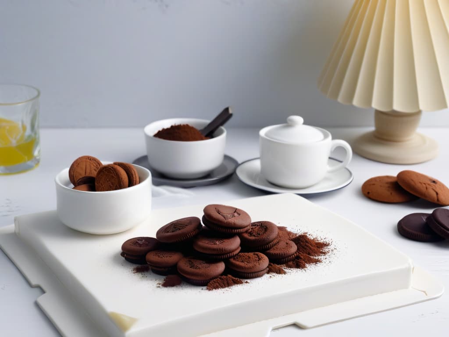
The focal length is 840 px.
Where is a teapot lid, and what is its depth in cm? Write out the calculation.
Location: (295, 132)
Edges: (267, 131), (323, 134)
Size in the image = √((323 − 267)² + (134 − 131)²) = 56 px
True size ≈ 7.5 cm
Distance = focal length × true size ÷ size in the image = 840 × 7.5 ÷ 56 = 112.5 cm
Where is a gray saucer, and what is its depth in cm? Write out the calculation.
Location: (191, 182)
Edges: (133, 163), (233, 172)
Size in the image = √((233 − 133)² + (172 − 163)²) = 100 px
True size ≈ 13.7 cm
Distance = focal length × true size ÷ size in the image = 840 × 13.7 ÷ 100 = 115.1 cm
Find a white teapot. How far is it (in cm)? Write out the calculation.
Location: (297, 153)
Edges: (260, 152), (351, 153)
Size in the image = √((351 − 260)² + (153 − 152)²) = 91 px
True size ≈ 12.0 cm
Distance = focal length × true size ÷ size in the image = 840 × 12.0 ÷ 91 = 110.8 cm
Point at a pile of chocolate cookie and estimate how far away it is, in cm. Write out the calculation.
Location: (212, 247)
Edges: (122, 251), (295, 243)
Size in the image = √((295 − 122)² + (251 − 243)²) = 173 px
True size ≈ 18.0 cm
Distance = focal length × true size ÷ size in the image = 840 × 18.0 ÷ 173 = 87.4 cm
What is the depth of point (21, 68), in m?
1.33
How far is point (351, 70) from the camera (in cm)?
122.6
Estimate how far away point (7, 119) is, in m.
1.14
